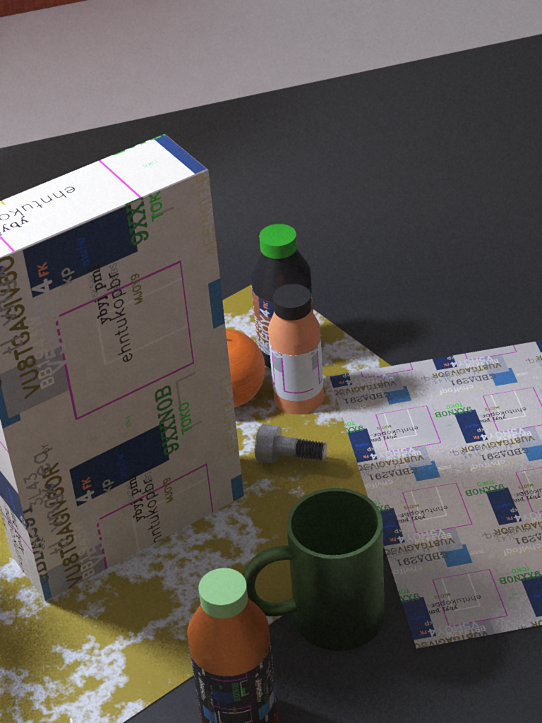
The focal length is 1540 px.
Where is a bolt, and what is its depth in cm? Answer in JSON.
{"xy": [285, 446], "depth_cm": 122.2}
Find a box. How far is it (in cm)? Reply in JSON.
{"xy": [111, 364], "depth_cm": 105.4}
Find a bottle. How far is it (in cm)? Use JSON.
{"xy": [231, 653], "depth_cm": 97.1}
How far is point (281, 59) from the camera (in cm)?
306.3
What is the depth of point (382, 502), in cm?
119.8
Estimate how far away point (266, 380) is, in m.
1.31
